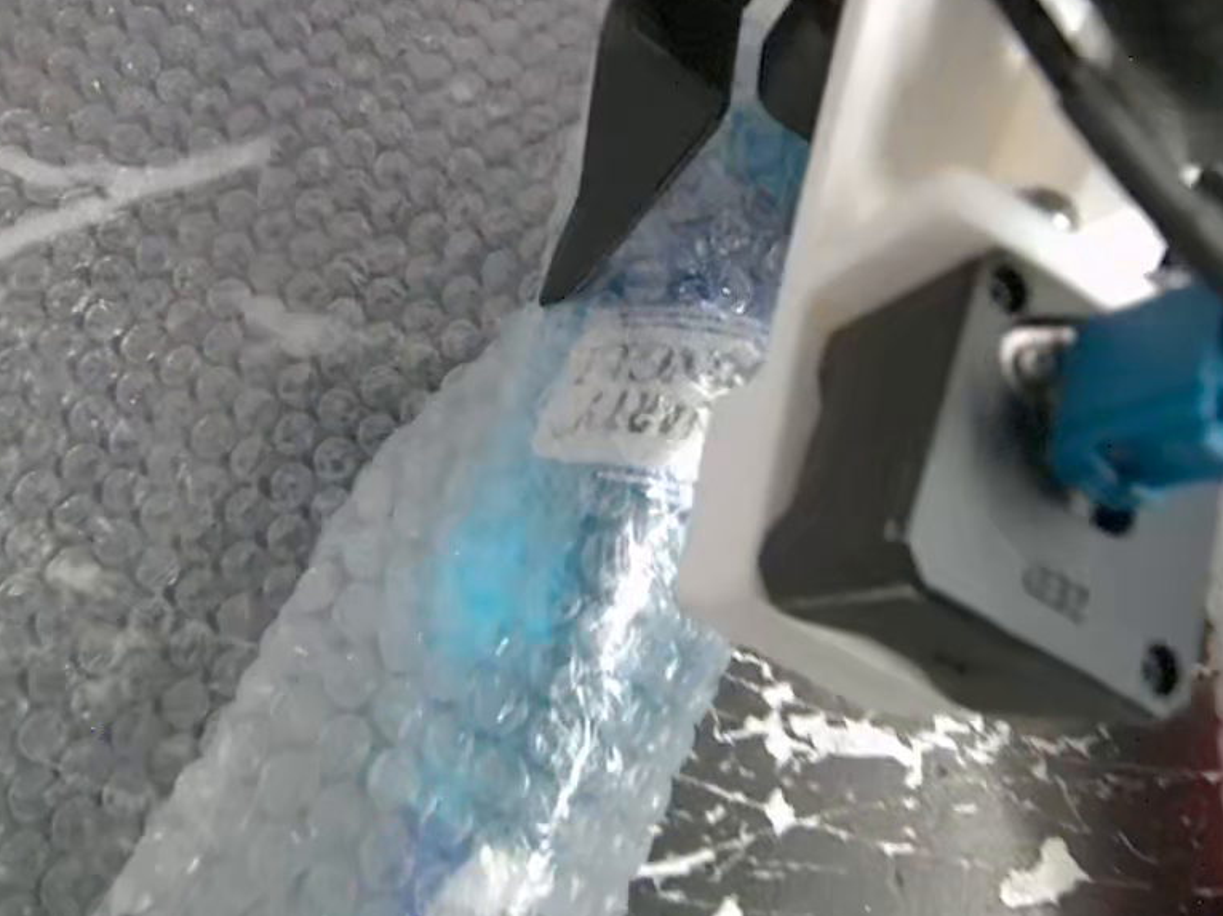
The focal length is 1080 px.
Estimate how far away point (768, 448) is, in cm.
11.0
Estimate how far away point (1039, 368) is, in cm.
9.5
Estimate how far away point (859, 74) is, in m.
0.119
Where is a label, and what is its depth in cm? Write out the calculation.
Position in the image: (645, 371)
Endpoints: (637, 466), (659, 314)
Apparent size = √((659 − 637)² + (466 − 314)²) = 154 px
Actual size ≈ 2.5 cm
Distance from the camera = focal length × actual size / apparent size = 1080 × 2.5 / 154 = 17.5 cm
